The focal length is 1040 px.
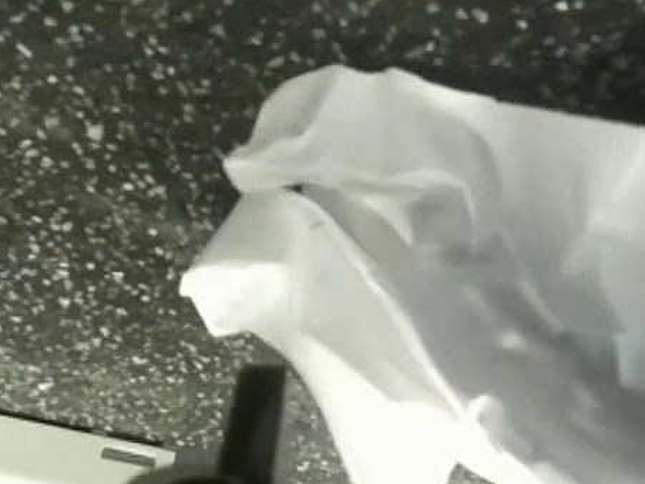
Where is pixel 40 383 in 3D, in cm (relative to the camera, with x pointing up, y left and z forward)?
(-3.9, 7.7, 28.7)

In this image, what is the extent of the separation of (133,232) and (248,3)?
0.073 meters

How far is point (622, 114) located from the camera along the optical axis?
0.172 meters

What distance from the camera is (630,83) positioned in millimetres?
167

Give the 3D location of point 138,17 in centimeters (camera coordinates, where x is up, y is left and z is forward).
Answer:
(3.7, 3.0, 17.3)

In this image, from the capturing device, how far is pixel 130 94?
18.8 centimetres

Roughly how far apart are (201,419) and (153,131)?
0.387 ft

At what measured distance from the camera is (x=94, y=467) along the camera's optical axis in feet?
0.965

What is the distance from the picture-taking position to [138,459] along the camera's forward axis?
0.981 feet

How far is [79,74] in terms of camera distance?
0.609ft

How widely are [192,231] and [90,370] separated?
0.077 metres

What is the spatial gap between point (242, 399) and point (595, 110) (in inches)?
2.99

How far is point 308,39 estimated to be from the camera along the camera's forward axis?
0.170m

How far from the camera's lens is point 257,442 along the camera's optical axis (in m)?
0.133

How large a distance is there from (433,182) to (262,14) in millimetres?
40

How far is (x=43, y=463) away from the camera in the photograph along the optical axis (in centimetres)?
29.4

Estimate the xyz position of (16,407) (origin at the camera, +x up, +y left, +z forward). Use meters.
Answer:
(-0.047, 0.087, 0.298)

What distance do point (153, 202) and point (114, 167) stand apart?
1.2 cm
